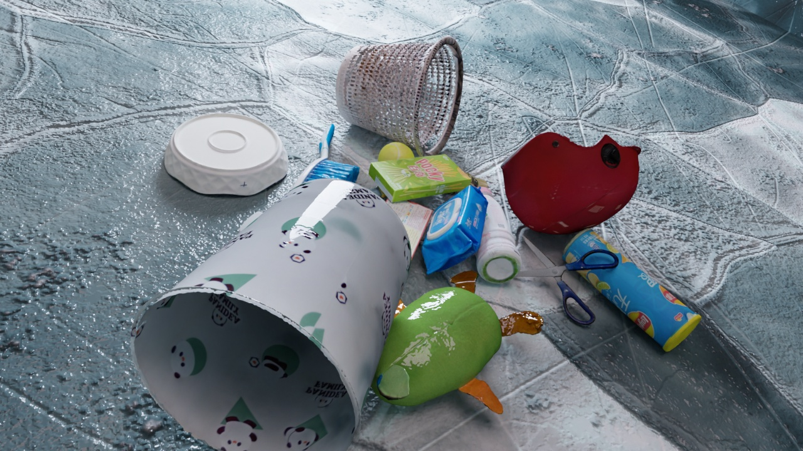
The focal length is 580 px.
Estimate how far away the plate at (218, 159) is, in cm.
97.8
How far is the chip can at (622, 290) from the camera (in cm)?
88.7
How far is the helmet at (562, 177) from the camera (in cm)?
96.3
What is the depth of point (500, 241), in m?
0.90
